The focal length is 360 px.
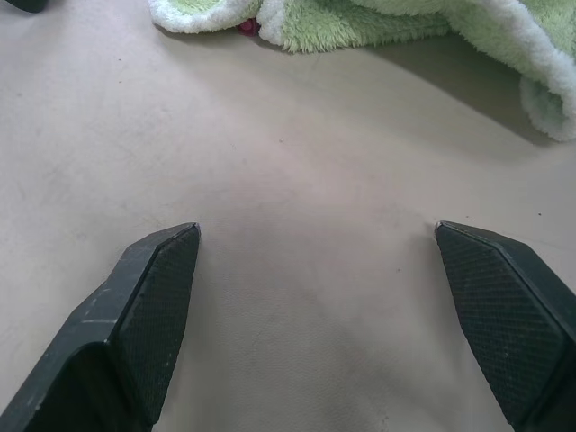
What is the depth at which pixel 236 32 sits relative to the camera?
140 mm

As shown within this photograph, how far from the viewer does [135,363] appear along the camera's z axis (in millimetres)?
61

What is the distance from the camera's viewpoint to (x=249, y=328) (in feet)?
0.32

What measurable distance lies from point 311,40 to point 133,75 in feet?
0.22

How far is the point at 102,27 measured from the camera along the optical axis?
0.460ft

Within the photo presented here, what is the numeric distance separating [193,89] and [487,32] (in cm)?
9.8

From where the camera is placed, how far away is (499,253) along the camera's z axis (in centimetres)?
7.3

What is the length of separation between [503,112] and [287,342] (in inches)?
4.35

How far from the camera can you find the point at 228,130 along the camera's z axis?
0.12 meters

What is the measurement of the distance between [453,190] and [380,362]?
59mm

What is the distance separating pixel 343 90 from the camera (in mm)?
129

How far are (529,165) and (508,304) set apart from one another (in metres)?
0.07

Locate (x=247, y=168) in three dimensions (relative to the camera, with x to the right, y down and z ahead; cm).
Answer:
(-1.3, -1.6, 11.7)

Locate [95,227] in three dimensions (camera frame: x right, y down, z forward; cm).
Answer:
(-5.9, 0.3, 11.0)

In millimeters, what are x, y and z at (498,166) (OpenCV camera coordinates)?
(71, -17, 120)

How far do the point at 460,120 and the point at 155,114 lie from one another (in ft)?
0.35

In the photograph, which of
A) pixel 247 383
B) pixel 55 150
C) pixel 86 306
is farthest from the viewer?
pixel 55 150

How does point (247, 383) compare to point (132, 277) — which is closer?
point (132, 277)

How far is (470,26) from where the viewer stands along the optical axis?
0.11 m

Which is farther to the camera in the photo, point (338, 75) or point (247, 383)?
point (338, 75)

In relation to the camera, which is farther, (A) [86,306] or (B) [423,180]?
(B) [423,180]

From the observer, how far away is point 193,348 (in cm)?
9.6

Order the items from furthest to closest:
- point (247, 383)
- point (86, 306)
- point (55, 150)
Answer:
point (55, 150), point (247, 383), point (86, 306)
